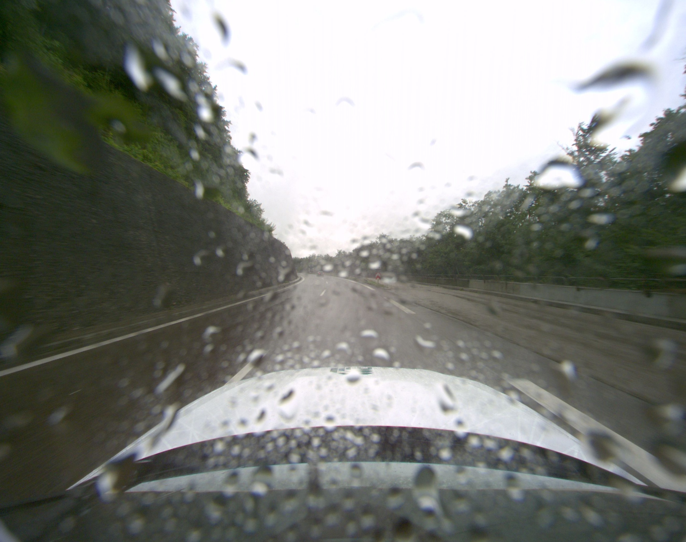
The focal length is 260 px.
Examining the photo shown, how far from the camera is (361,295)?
26759 mm

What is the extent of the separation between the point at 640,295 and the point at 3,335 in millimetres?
17176

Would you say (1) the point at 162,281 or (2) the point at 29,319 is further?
(1) the point at 162,281

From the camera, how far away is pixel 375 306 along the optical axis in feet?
87.7

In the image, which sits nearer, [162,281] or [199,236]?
[162,281]

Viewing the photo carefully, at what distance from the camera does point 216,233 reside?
16278mm

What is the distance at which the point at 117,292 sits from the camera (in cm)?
806

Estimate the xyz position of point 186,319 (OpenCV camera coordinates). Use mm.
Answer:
(-5584, 1696, 8914)

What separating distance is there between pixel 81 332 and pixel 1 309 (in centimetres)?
153

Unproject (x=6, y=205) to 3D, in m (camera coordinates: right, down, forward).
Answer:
(-7.87, -1.45, 5.91)

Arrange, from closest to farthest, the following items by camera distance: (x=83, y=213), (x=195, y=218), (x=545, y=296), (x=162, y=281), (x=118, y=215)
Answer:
(x=83, y=213), (x=118, y=215), (x=162, y=281), (x=545, y=296), (x=195, y=218)

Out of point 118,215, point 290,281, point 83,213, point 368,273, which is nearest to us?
point 83,213

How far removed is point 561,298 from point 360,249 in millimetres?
17497

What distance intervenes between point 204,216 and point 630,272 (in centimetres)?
2253

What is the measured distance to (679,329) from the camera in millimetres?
6776

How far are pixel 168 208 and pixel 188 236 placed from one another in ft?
5.23

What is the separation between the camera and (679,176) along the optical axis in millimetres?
13380

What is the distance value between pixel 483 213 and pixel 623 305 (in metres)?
33.8

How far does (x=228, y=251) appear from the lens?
1733 centimetres

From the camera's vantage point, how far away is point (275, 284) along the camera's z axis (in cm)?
2677

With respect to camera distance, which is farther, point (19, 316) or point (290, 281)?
point (290, 281)

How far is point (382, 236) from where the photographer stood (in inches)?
1048

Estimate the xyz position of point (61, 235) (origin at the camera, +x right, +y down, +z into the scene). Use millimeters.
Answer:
(-7672, -903, 6866)
